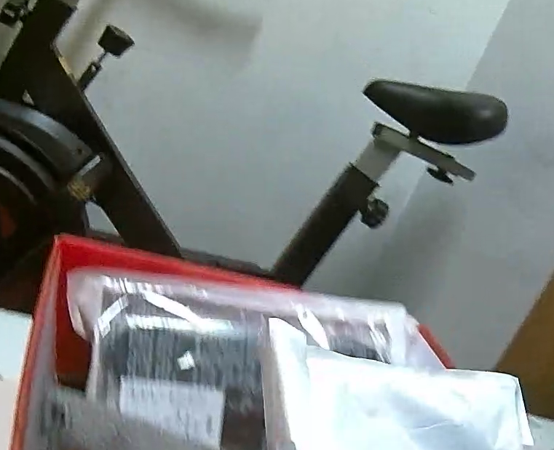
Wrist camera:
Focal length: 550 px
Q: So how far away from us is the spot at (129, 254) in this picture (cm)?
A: Roughly 35.5 centimetres.
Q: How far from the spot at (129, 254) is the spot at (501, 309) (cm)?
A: roughly 66.0 centimetres
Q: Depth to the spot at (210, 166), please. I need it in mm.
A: That's 1127 millimetres.
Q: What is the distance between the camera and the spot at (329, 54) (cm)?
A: It's 109.0 centimetres away.
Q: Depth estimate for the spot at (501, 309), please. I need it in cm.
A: Close to 81.6 centimetres.
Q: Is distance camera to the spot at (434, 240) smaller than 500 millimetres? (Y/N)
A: N
